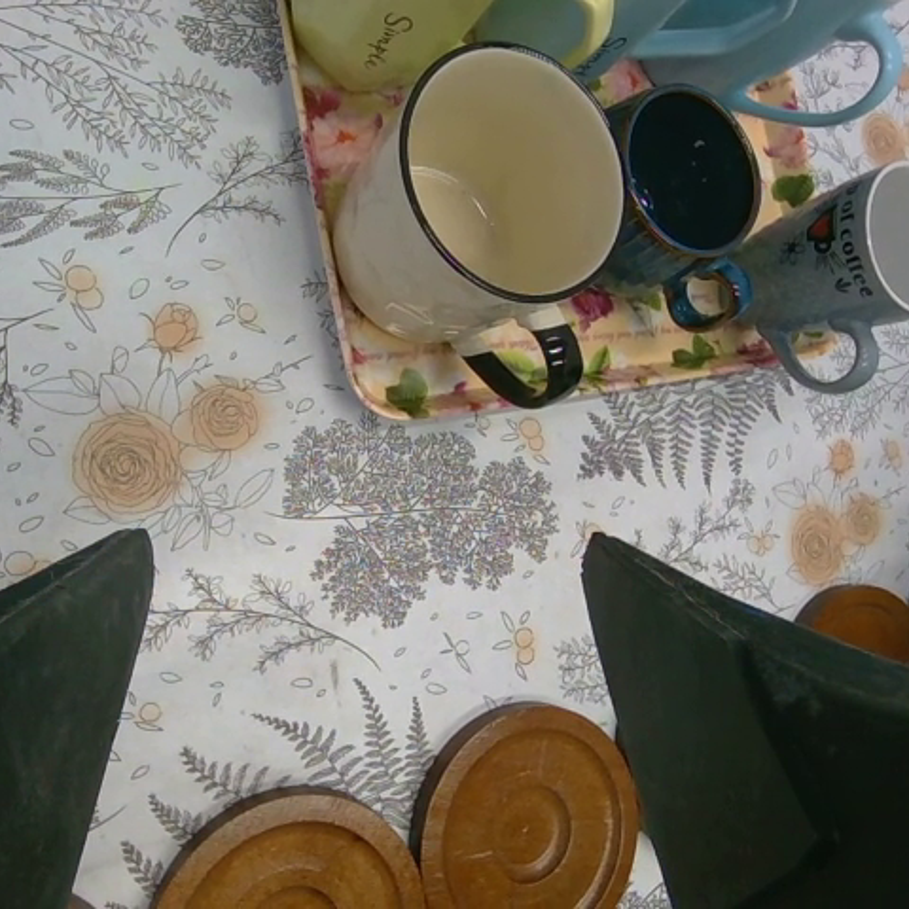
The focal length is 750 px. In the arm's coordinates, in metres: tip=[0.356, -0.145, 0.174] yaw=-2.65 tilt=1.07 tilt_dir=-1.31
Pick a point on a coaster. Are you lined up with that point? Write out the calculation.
Coaster: at (300, 847)
Going straight down, the gripper lands at: (216, 560)
Error right in the image ≈ 0.036 m
Error up in the image ≈ -0.109 m
Image right, in the arm's axes = (cos(yaw), sin(yaw)) = (cos(-2.65), sin(-2.65)) = (-0.882, -0.472)
Image up, in the arm's axes = (-sin(yaw), cos(yaw)) = (0.472, -0.882)
Move = error right × image right + error up × image up = 0.036 × (-0.882, -0.472) + (-0.109) × (0.472, -0.882) = (-0.083, 0.079) m
New position = tip + move = (0.356, -0.145) + (-0.083, 0.079) = (0.273, -0.066) m
Distance to move = √((-0.083)² + 0.079²) = 0.115 m
Lined up (within 0.02 m)? 0.115 ≥ 0.02, so no
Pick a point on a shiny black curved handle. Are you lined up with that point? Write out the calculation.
Shiny black curved handle: at (561, 345)
Going straight down, the gripper lands at: (216, 560)
Error right in the image ≈ 0.100 m
Error up in the image ≈ 0.075 m
Image right, in the arm's axes = (cos(yaw), sin(yaw)) = (cos(-2.65), sin(-2.65)) = (-0.882, -0.472)
Image up, in the arm's axes = (-sin(yaw), cos(yaw)) = (0.472, -0.882)
Move = error right × image right + error up × image up = 0.100 × (-0.882, -0.472) + 0.075 × (0.472, -0.882) = (-0.053, -0.113) m
New position = tip + move = (0.356, -0.145) + (-0.053, -0.113) = (0.303, -0.258) m
Distance to move = √((-0.053)² + (-0.113)²) = 0.125 m
Lined up (within 0.02 m)? 0.125 ≥ 0.02, so no
